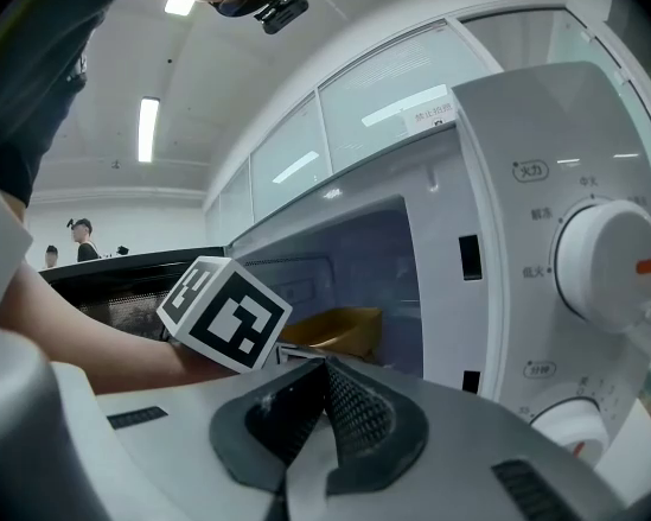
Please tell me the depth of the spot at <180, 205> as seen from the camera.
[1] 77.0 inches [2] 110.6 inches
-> 2
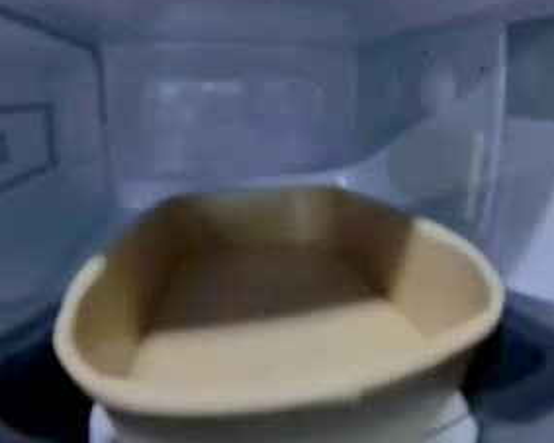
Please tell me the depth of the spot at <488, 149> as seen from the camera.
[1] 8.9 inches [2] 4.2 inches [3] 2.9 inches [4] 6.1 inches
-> 4
